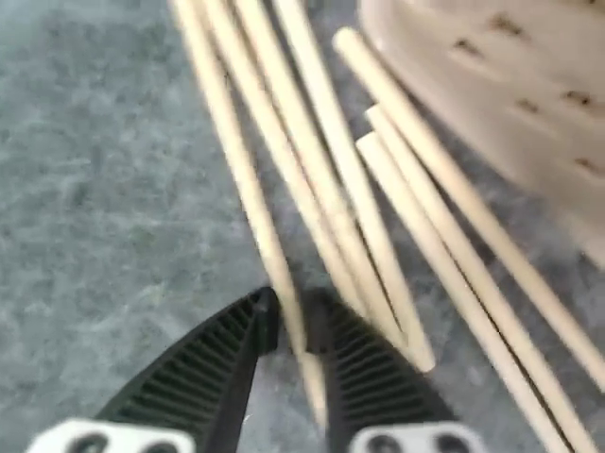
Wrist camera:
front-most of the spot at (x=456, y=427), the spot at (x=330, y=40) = The spot at (x=456, y=427)
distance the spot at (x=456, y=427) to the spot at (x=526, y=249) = 6 cm
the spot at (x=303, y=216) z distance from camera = 11 cm
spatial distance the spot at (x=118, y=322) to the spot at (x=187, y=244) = 3 cm
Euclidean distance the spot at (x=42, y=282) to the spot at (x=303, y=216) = 7 cm
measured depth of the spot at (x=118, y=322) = 12 cm
